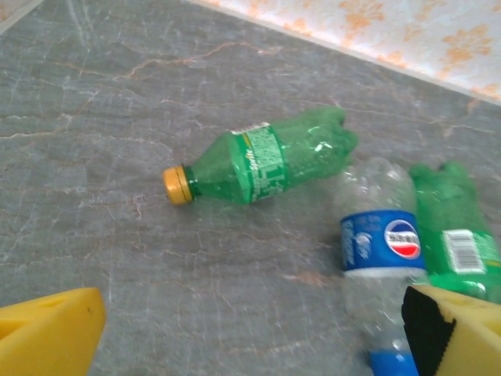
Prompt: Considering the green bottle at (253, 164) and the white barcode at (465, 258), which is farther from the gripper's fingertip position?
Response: the white barcode

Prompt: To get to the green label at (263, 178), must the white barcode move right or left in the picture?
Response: left

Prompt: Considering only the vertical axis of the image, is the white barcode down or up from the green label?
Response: down

